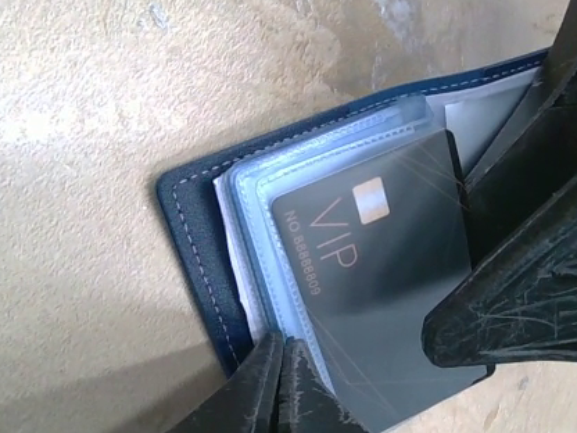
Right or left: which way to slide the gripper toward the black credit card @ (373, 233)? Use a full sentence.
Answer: Compared with the jaws, the black credit card @ (373, 233) is off to the right.
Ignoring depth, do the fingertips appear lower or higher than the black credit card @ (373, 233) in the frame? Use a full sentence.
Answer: In the frame, the fingertips appear lower than the black credit card @ (373, 233).
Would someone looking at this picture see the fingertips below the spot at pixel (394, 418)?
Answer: No.
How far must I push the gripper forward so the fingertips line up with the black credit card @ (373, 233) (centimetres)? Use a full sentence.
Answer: To be level with the black credit card @ (373, 233), the gripper must still advance 2.3 centimetres.
